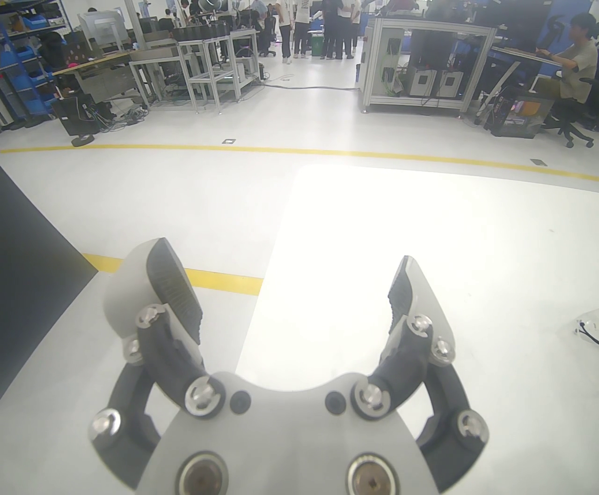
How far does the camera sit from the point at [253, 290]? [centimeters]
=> 112.8
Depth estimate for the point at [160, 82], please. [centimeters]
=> 352.2
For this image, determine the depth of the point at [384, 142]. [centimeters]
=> 219.8
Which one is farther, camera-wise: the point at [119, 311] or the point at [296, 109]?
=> point at [296, 109]
